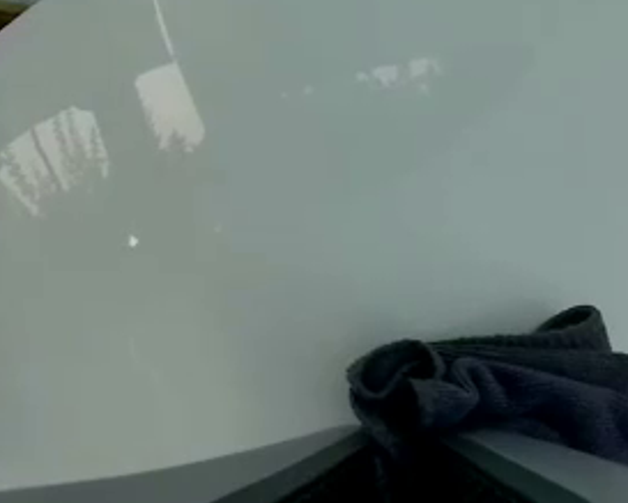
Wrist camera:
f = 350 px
distance from pixel (97, 120) to the bathtub at (438, 63) (m) = 0.122
the bathtub at (438, 63) depth estimate (m) = 0.112
pixel (219, 373) depth from viewpoint (m) = 0.117
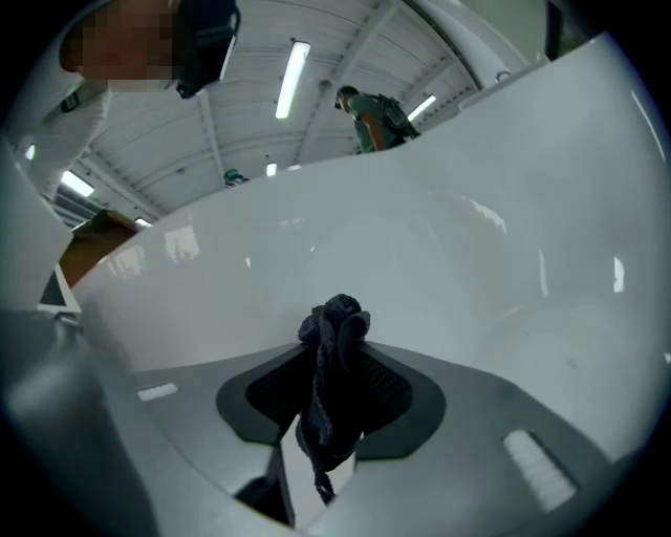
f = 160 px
distance from the dark cloth at (327, 400) to pixel (364, 359) (m) = 0.037
pixel (276, 130) depth estimate (m) = 2.357
pixel (261, 224) depth from viewpoint (m) = 0.167
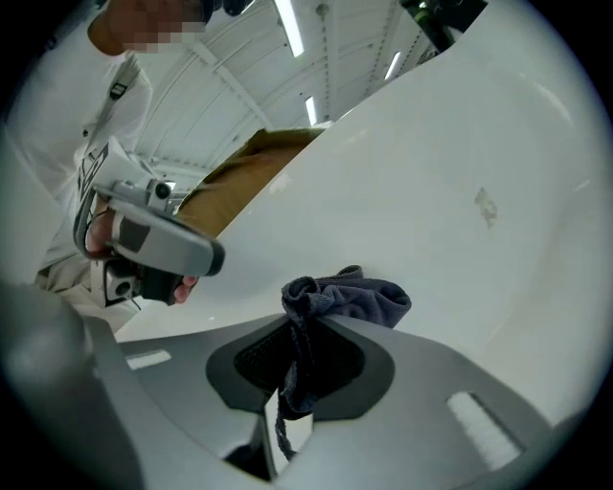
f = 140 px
distance from pixel (349, 168) to pixel (208, 159) (m) = 3.641
pixel (384, 238) depth estimate (m) = 0.170
the cloth at (350, 297) depth from viewpoint (m) = 0.104
